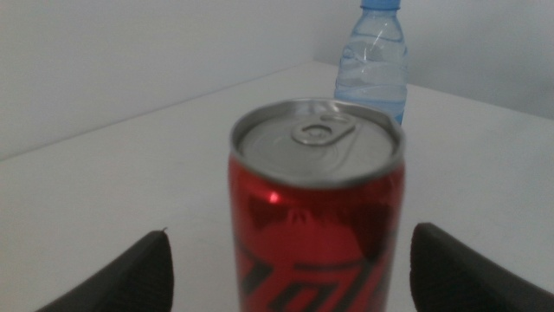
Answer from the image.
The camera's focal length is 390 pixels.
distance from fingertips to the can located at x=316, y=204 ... 0.089 m
